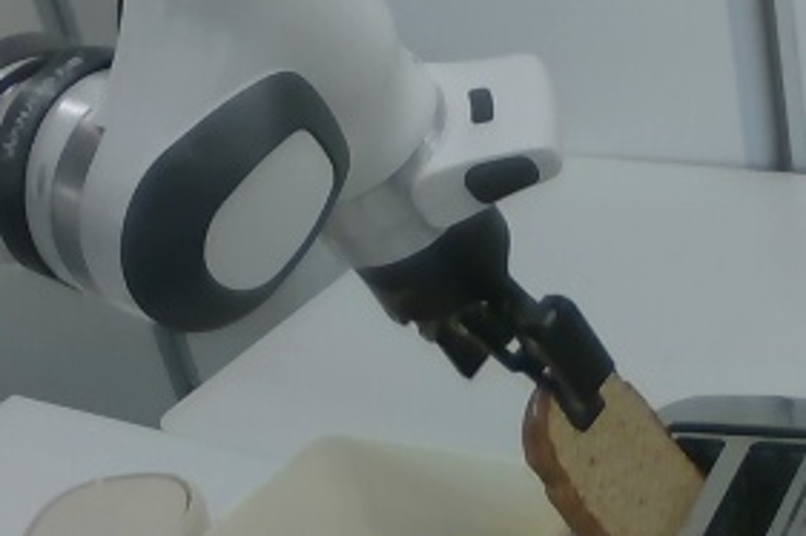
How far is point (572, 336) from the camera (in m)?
0.847
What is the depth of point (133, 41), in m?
0.681
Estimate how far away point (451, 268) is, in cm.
81.6
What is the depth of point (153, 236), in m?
0.674
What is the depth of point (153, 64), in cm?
67.5
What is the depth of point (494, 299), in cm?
84.3
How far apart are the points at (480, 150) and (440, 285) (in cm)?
8.1
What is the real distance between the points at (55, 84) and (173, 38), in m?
0.073
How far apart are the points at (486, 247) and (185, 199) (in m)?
0.196
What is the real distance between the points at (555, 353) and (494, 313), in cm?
3.6
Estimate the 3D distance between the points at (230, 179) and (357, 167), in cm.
8.8
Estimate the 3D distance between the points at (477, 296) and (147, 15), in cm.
22.6
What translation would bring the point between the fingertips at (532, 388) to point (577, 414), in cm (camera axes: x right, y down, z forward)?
2.2, 1.6, -3.9
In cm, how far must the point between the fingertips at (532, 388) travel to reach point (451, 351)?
4.9
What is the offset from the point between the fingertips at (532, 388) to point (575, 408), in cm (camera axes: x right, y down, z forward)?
2.0, 1.3, -4.4
